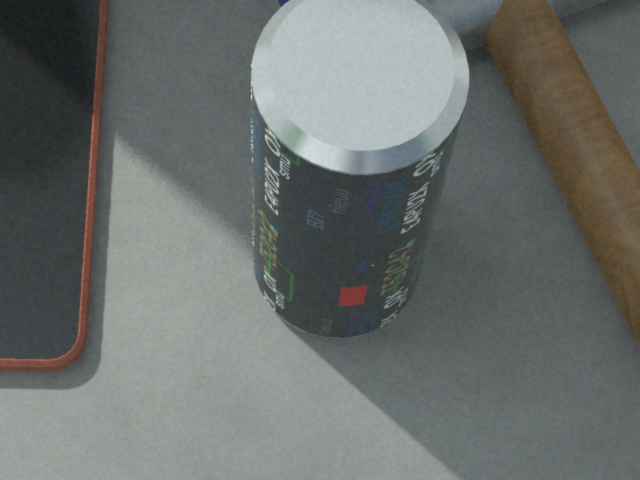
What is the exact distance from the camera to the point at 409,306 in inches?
19.84

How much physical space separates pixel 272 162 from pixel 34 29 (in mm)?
161

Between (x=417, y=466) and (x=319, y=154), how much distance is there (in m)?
0.143

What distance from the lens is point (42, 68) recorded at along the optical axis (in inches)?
20.51

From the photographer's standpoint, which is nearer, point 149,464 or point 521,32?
point 149,464

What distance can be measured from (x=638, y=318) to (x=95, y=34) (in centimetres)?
19.8

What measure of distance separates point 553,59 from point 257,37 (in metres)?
0.100

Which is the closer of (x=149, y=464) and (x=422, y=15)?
(x=422, y=15)

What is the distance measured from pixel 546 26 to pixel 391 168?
0.511 ft

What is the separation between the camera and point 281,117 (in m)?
0.379

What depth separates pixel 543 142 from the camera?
508mm

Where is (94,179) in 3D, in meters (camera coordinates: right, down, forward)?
(-0.072, -0.019, 0.509)

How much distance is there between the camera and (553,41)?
20.15 inches

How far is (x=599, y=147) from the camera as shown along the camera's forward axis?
0.498 meters

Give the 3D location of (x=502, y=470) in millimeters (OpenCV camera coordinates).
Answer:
(56, 70, 486)

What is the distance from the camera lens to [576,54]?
1.696ft

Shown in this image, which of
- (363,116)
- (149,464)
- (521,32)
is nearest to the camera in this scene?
(363,116)

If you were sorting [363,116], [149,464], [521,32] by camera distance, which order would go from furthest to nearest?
[521,32], [149,464], [363,116]

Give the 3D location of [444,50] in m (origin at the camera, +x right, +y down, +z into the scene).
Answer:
(0.030, -0.046, 0.386)

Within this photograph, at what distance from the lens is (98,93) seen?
0.520m

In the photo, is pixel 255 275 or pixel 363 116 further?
pixel 255 275

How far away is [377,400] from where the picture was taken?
0.492m

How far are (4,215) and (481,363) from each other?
0.157m
